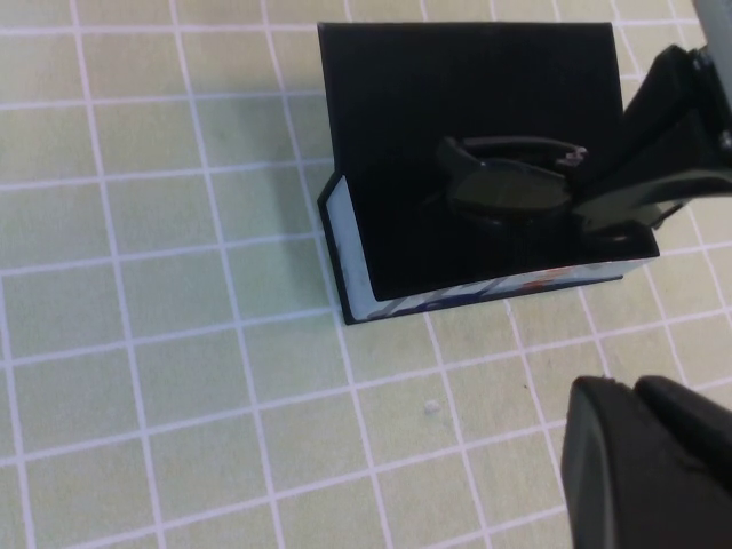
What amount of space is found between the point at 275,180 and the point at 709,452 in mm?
288

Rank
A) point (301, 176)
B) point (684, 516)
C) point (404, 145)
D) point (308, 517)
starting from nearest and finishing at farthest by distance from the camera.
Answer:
1. point (684, 516)
2. point (308, 517)
3. point (404, 145)
4. point (301, 176)

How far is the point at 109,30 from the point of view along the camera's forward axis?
346 mm

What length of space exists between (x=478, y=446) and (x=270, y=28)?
0.244 meters

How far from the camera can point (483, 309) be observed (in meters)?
0.363

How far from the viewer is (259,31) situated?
0.372 meters

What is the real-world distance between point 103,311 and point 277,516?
117 millimetres

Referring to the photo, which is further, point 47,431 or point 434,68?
point 434,68

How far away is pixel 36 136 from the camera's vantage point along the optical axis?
319 millimetres

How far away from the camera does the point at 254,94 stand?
1.181 ft

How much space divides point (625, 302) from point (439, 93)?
0.526 ft

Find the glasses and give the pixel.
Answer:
(508,182)

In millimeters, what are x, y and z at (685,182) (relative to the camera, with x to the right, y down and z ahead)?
(131, -44, 284)

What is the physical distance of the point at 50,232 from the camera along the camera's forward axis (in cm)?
30.9

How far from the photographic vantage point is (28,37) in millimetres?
332

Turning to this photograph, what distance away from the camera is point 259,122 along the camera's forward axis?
356 mm

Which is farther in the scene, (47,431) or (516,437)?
(516,437)

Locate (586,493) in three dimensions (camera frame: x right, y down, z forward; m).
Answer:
(0.024, 0.022, 0.076)
